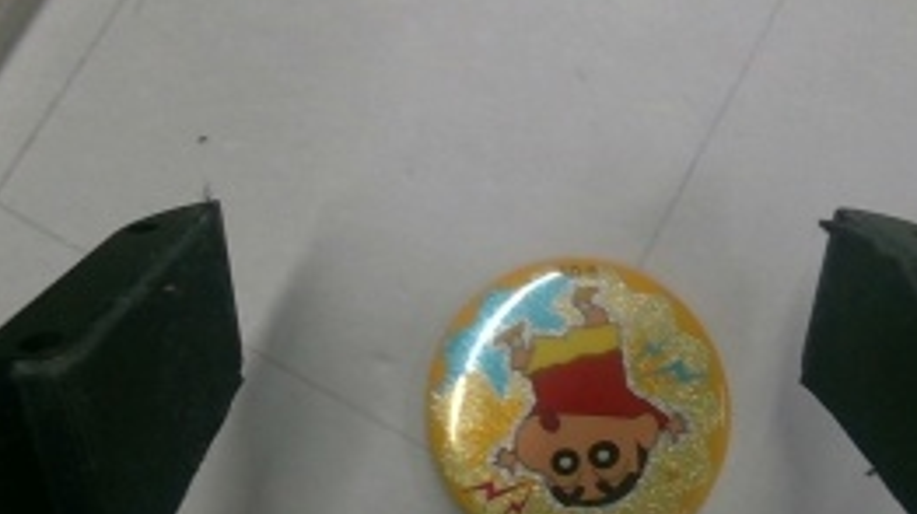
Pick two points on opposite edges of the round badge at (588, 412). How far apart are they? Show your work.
Actual span ≈ 4.3 cm
Edge pixels: (428, 412), (726, 412)
Span in pixels = 726 - 428 = 298 px
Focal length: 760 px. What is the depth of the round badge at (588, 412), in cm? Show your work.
Distance = focal length × actual span / span in pixels = 760 × 4.3 / 298 = 11.0 cm
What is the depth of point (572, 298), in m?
0.111
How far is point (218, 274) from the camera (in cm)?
9.1
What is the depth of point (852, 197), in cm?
11.9
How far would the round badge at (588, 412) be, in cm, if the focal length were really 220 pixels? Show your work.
Distance = focal length × actual span / span in pixels = 220 × 4.3 / 298 = 3.2 cm
